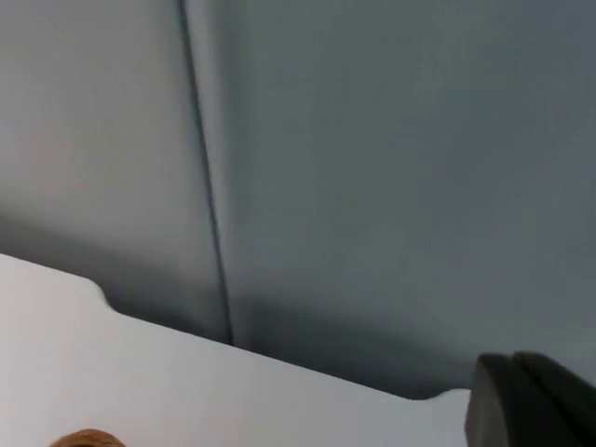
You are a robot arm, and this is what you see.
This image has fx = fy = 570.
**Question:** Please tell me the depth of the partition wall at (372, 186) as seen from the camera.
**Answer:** 45cm

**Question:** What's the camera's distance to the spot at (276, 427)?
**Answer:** 55cm

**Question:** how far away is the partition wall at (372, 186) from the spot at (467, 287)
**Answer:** 13cm

